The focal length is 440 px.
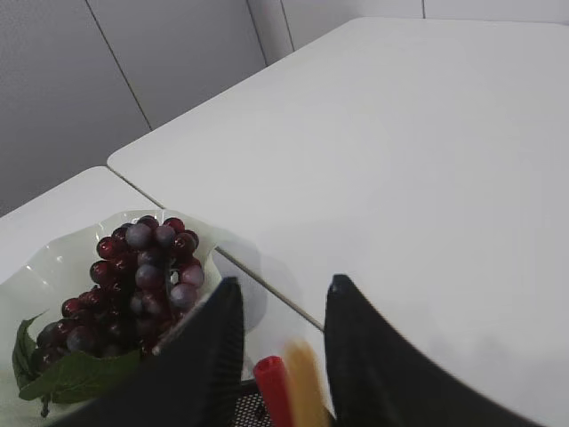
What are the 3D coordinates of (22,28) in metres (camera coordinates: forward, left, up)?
(0.878, 0.527, 0.335)

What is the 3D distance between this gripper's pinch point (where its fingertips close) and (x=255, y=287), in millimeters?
272

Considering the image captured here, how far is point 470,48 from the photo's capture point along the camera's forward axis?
0.664 meters

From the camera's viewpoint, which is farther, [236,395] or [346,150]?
[346,150]

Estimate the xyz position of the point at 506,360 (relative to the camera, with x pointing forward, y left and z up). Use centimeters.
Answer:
(27.6, -13.8, -10.3)

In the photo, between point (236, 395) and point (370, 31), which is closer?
point (236, 395)

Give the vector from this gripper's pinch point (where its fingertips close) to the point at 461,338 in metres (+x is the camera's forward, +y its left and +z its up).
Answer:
(0.175, -0.119, -0.070)

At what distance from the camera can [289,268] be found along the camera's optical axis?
1.294 ft

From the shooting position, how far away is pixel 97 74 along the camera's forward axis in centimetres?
99.5

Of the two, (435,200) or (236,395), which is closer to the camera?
(236,395)

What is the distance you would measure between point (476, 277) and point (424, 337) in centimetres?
6.7

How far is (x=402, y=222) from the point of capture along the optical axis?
0.401m

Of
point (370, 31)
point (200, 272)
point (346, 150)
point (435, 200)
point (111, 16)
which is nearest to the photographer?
point (200, 272)

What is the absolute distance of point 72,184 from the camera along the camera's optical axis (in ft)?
2.144

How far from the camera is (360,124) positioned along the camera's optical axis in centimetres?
56.9

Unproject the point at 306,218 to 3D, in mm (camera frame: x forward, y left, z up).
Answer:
(445, -20, -22)

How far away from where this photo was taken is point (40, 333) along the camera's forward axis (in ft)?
1.127

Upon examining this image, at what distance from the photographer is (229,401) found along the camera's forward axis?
0.318 feet

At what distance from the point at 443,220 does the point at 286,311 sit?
0.161m

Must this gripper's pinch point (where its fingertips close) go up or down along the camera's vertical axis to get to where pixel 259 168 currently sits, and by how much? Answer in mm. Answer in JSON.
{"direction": "up", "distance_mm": 61}

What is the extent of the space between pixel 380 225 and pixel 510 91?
0.275 metres

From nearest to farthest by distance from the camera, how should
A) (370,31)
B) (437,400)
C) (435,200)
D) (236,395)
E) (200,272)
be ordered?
(437,400) → (236,395) → (200,272) → (435,200) → (370,31)

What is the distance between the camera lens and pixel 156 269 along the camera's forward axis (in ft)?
1.055

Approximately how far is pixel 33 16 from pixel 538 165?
37.03 inches

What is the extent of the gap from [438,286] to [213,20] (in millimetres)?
1002

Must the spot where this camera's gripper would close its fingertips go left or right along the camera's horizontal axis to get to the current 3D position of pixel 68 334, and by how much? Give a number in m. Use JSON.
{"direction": "left", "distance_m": 0.151}

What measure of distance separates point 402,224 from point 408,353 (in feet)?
1.086
